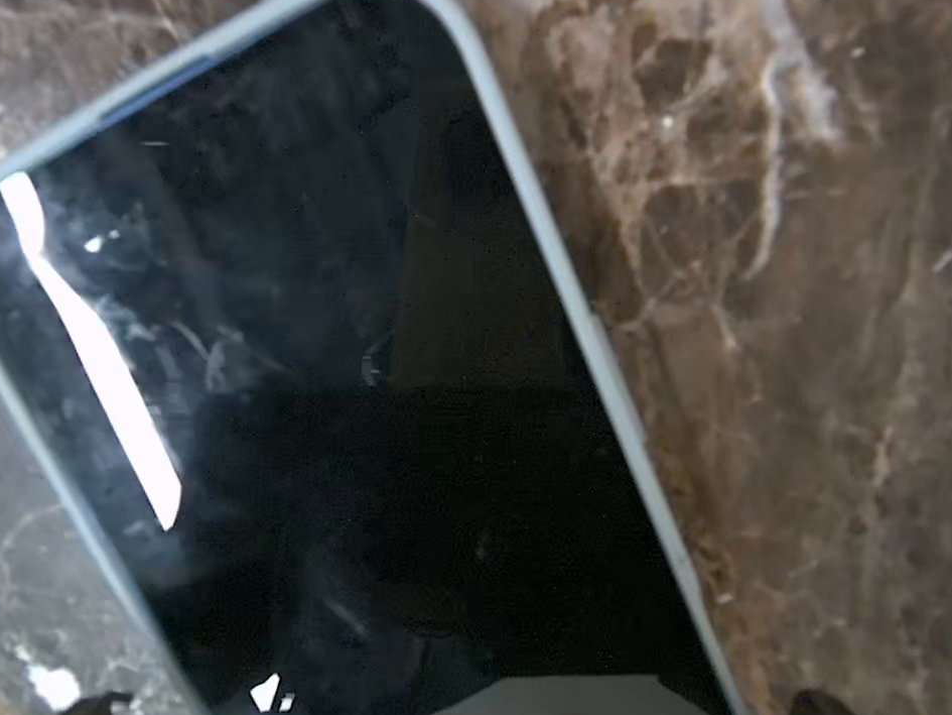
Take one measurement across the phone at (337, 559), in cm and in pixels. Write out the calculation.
Physical span ~ 8.1 cm
Opposite edges: (152, 639), (639, 429)
Apparent span = sqrt((639 - 152)**2 + (639 - 429)**2) = 530 px
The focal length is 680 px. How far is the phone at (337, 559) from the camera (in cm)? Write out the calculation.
Depth = focal length * physical span / apparent span = 680 * 8.1 / 530 = 10.4 cm
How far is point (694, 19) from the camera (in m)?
0.09
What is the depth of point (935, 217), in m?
0.09
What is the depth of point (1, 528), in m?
0.11
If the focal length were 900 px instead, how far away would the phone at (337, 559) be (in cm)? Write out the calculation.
Depth = focal length * physical span / apparent span = 900 * 8.1 / 530 = 13.8 cm
